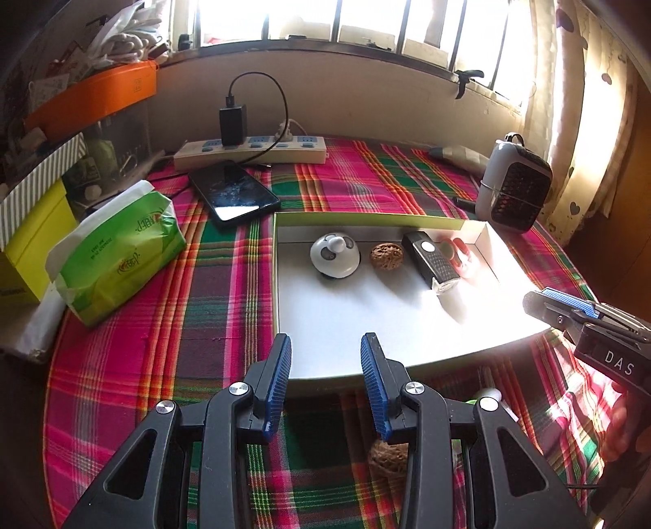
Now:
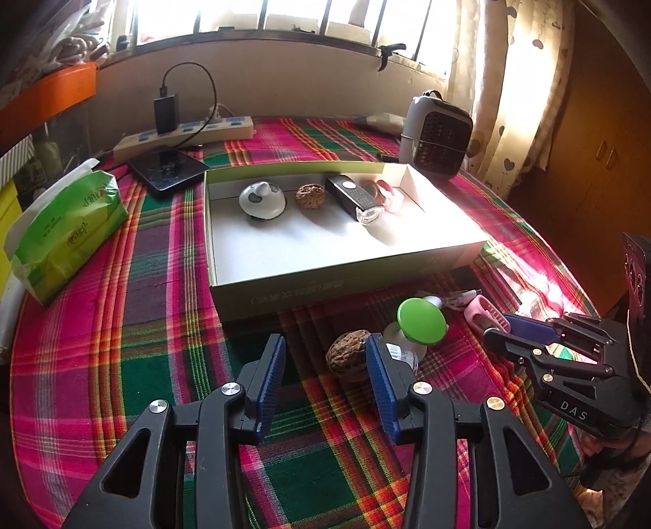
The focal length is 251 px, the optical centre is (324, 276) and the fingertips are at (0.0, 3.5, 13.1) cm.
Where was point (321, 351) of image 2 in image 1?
[374, 437]
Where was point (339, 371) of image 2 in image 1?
[387, 469]
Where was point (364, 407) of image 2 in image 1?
[401, 491]
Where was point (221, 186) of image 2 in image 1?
[291, 230]
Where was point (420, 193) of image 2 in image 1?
[495, 257]
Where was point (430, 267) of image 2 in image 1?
[492, 353]
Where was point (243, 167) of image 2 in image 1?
[316, 212]
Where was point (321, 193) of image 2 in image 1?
[399, 256]
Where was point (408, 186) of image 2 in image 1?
[484, 246]
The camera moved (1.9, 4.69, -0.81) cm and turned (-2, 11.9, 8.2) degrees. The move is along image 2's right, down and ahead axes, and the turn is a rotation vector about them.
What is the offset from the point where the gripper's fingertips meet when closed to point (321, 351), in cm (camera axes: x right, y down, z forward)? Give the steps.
Match in image 1: (374, 437)
Lens distortion: too large to triangulate
Estimated depth ≈ 14.8 cm
Right of the camera = (x - centre x) · depth / focal length = (321 - 324) · 14.8 / 251 = -0.2 cm
Down from the camera = (y - centre y) · depth / focal length = (351 - 276) · 14.8 / 251 = 4.4 cm
From the fingertips = (right, down, depth) - fingertips = (-0.2, 4.4, 14.8) - (0.0, 3.5, 13.1) = (-0.2, 0.9, 1.7) cm
Between the fingers? maybe
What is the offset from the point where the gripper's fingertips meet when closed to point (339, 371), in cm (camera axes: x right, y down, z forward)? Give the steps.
Match in image 1: (387, 469)
Lens distortion: too large to triangulate
Estimated depth ≈ 12.4 cm
Right of the camera ≈ 0.8 cm
Down from the camera ≈ 4.9 cm
From the fingertips = (right, down, depth) - fingertips = (0.8, 4.9, 12.4) - (0.0, 3.5, 13.1) = (0.8, 1.4, -0.7) cm
Between the fingers? maybe
